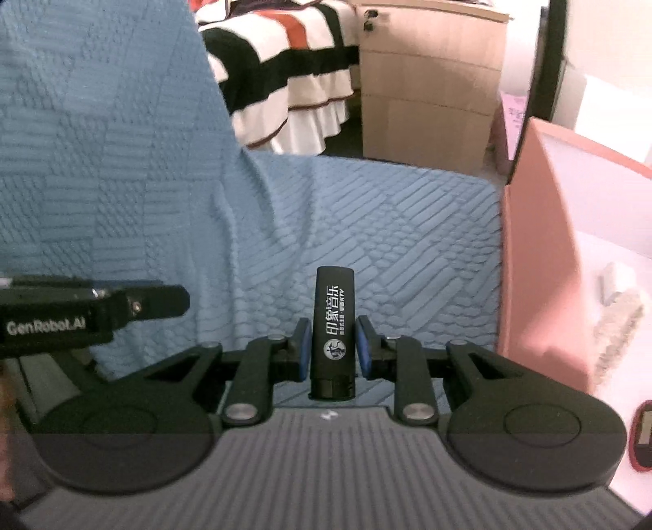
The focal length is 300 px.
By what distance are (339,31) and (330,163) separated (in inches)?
24.60

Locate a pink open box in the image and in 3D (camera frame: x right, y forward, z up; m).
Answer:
[541,253], at (0.141, 0.166, 0.000)

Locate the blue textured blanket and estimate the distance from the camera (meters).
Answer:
[366, 228], 0.307 meters

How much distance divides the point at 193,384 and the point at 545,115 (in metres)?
0.35

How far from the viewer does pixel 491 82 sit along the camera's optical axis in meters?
0.65

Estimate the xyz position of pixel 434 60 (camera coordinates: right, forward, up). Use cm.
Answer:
(28.7, 67.4, 53.2)

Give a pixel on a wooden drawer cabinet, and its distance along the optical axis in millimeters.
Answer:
(432,89), 747 millimeters

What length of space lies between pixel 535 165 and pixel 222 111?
0.40m

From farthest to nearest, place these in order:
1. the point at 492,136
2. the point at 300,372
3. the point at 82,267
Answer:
1. the point at 492,136
2. the point at 82,267
3. the point at 300,372

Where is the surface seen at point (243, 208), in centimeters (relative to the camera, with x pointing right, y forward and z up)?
(-10.4, 35.2, 5.5)

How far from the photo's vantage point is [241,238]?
31.9 cm

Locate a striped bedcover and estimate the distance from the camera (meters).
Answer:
(285, 69), 0.554 meters

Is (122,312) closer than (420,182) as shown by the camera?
Yes

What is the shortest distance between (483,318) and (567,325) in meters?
0.12

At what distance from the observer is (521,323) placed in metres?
0.17

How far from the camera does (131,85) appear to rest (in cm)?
24.5

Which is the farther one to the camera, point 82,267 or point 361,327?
point 82,267

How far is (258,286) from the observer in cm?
27.5

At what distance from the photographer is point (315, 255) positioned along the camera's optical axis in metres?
0.29

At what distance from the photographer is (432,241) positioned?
0.29 meters

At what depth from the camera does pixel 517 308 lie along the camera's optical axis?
7.37 inches

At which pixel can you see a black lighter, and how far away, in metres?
[333, 325], 0.144 metres
